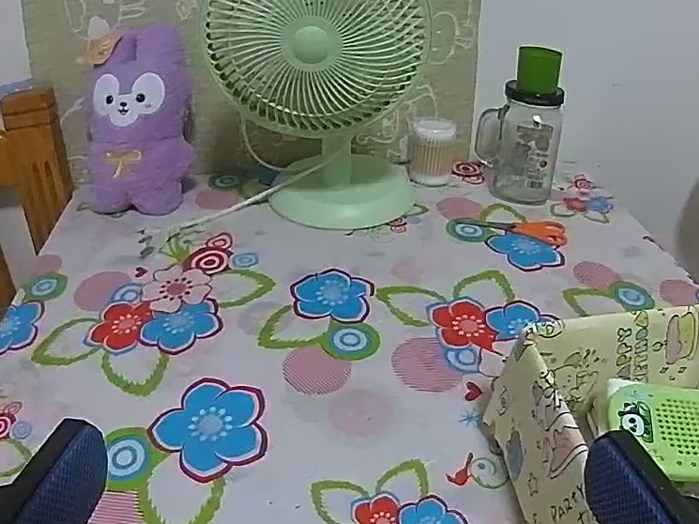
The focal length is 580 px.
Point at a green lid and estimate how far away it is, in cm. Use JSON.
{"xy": [536, 63], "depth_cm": 61.2}
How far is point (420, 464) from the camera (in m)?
0.370
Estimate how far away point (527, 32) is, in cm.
72.9
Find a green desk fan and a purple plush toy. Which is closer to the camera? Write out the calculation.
Green desk fan: at (312, 17), depth ~ 47.6 cm
Purple plush toy: at (140, 157), depth ~ 63.2 cm
Depths: 47.6 < 63.2
Closer to the camera: green desk fan
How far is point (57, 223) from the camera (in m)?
0.657
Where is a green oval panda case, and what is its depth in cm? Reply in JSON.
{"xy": [682, 427], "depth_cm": 28.7}
